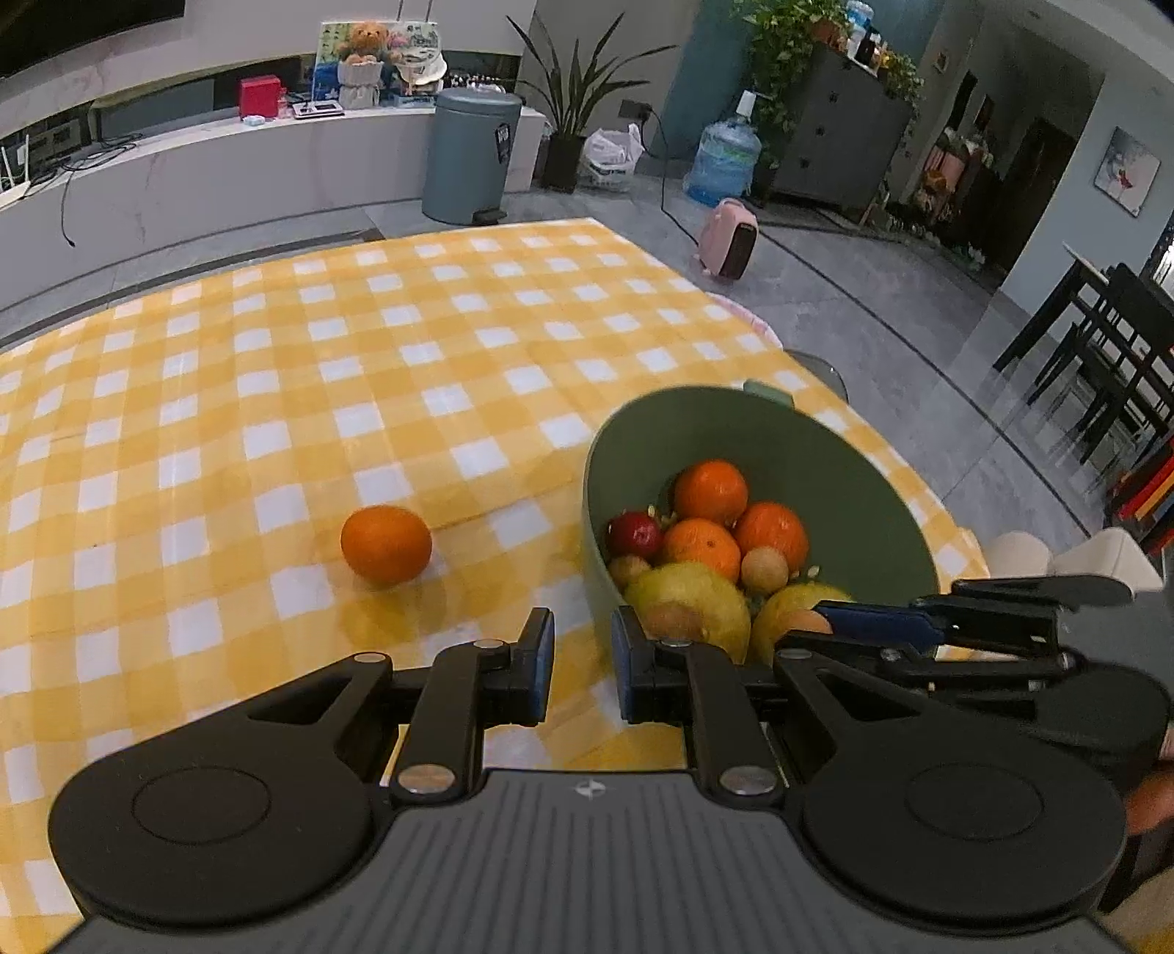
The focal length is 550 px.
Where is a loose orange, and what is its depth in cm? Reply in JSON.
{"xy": [386, 543], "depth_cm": 24.2}
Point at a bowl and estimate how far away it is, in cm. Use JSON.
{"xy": [771, 434], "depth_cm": 31.9}
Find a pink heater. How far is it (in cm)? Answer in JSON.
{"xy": [728, 239], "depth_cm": 147.6}
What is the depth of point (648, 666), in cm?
10.8
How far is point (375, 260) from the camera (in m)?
0.466
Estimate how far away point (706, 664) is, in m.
0.099
